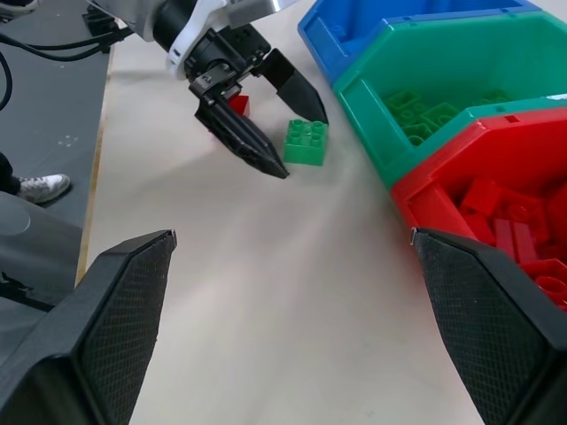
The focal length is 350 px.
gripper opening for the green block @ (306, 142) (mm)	31
